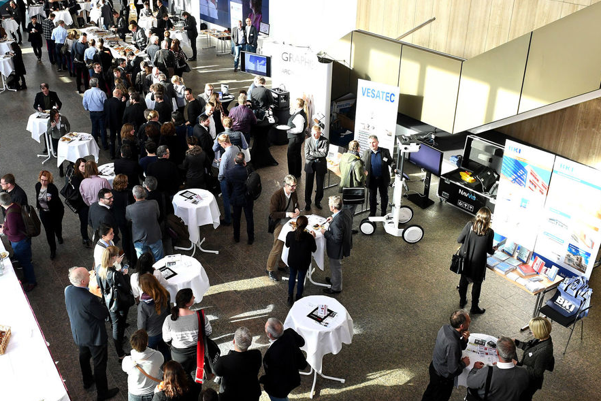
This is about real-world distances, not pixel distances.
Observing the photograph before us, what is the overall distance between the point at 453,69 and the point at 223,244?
16.5ft

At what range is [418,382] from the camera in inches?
243

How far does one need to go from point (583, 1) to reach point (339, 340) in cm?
600

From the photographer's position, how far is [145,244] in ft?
22.6

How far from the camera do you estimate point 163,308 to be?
5491 mm

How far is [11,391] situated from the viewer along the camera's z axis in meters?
4.76

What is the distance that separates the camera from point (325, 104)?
11517mm

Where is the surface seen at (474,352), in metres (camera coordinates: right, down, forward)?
(1.62, 1.42, 5.61)

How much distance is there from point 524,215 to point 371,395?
11.4 ft

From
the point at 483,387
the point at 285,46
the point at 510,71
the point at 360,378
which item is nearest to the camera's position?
the point at 483,387

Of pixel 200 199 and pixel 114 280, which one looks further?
pixel 200 199

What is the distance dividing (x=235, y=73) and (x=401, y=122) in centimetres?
677

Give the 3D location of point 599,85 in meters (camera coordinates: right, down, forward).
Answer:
(3.88, -1.51, 7.67)

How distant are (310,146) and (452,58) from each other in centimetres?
315

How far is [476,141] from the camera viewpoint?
9440 millimetres

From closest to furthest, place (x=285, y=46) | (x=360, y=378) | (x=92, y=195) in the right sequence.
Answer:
(x=360, y=378), (x=92, y=195), (x=285, y=46)

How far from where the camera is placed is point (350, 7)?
504 inches

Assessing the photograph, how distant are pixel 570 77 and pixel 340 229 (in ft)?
13.3

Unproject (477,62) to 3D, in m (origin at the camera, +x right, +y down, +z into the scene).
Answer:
(2.89, -2.28, 9.50)

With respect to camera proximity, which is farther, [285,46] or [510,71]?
[285,46]

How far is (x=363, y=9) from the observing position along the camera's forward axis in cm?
1217

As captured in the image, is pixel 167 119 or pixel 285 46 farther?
pixel 285 46

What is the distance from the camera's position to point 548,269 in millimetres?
7157
